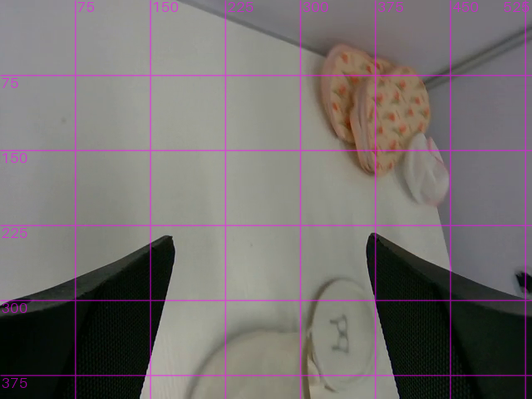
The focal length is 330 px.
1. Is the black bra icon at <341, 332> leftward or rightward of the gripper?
Right.
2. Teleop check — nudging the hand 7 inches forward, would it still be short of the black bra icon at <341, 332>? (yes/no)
No.
